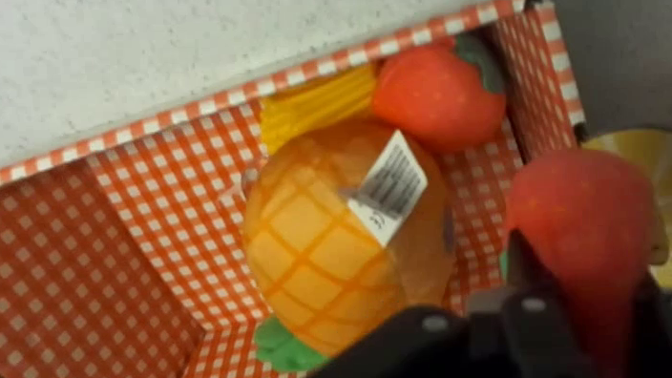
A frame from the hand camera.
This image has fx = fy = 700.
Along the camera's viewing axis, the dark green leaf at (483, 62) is 27cm out.
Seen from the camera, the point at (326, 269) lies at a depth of 25cm.
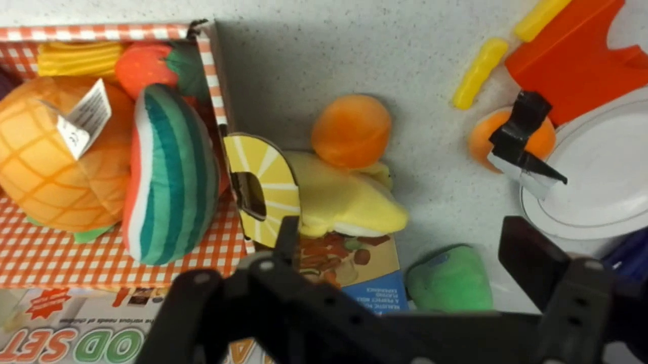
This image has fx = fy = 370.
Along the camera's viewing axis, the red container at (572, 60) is 23cm out.
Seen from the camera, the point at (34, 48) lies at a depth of 26cm.
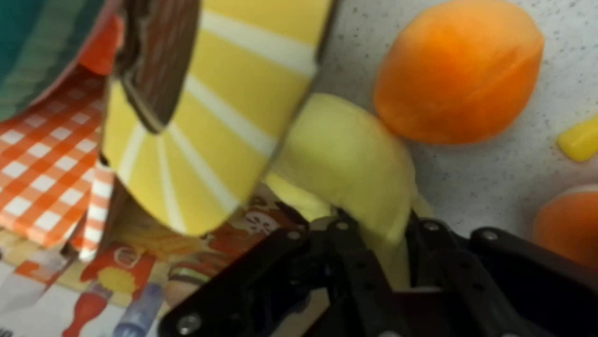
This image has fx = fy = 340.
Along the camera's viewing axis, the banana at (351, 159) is 13cm out.
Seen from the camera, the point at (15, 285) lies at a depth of 11cm.
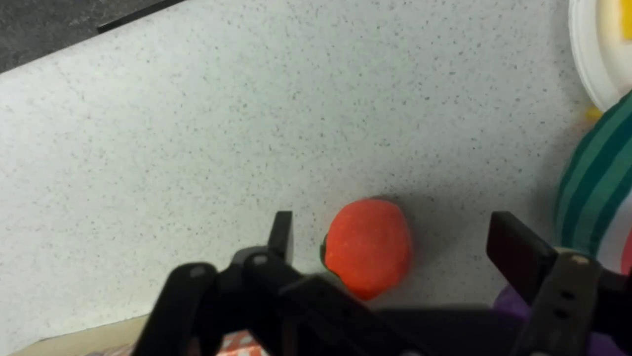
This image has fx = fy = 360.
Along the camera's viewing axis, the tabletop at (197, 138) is 24cm out.
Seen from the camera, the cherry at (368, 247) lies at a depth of 20cm.
